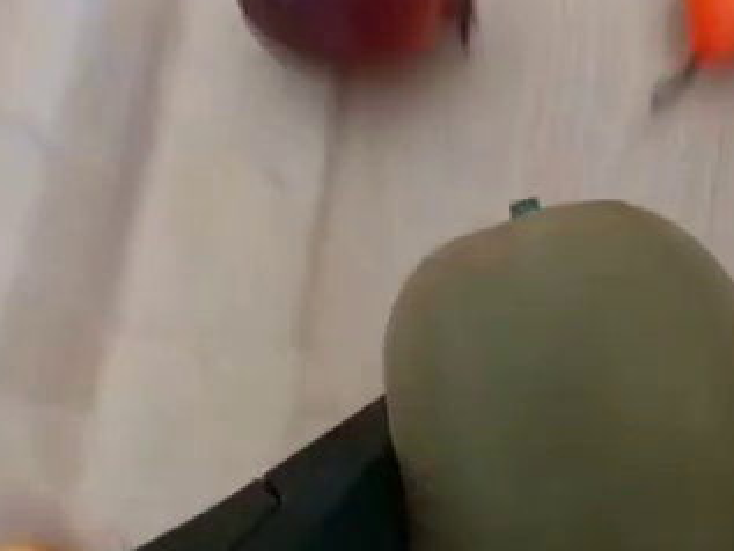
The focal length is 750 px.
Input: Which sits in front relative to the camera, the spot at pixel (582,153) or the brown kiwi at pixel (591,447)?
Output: brown kiwi at pixel (591,447)
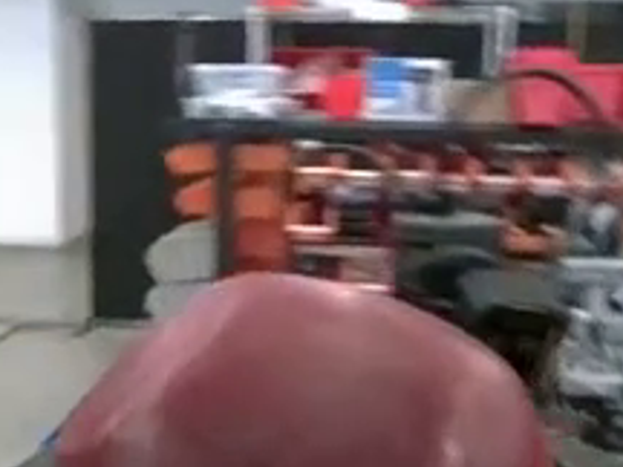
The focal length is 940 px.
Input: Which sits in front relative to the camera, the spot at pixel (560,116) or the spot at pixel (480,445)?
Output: spot at pixel (480,445)
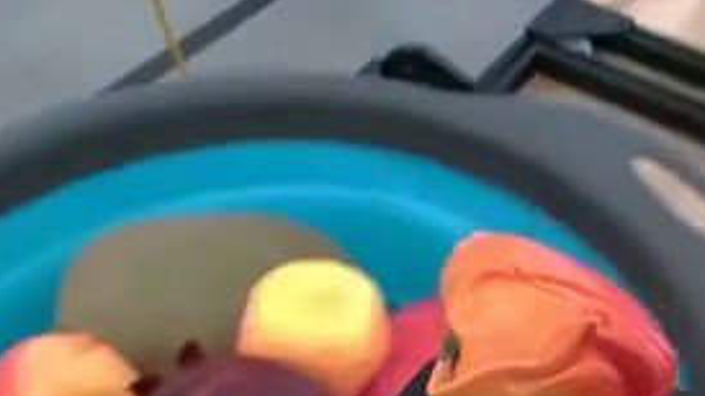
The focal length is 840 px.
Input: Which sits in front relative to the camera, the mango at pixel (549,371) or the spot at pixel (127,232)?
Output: mango at pixel (549,371)
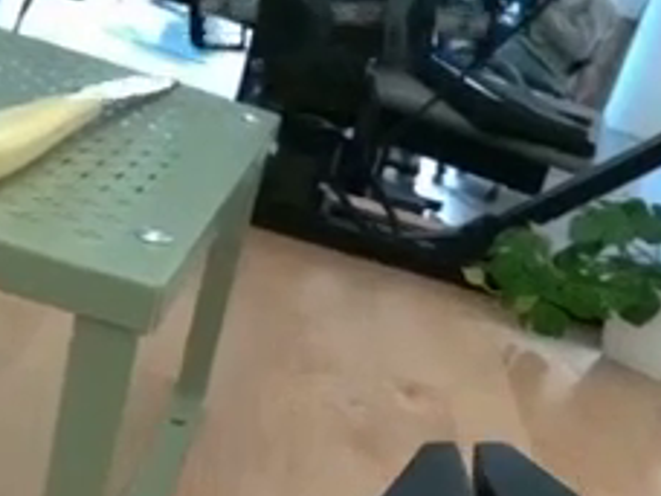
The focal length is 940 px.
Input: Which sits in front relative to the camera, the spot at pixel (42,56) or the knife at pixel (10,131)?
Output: knife at pixel (10,131)
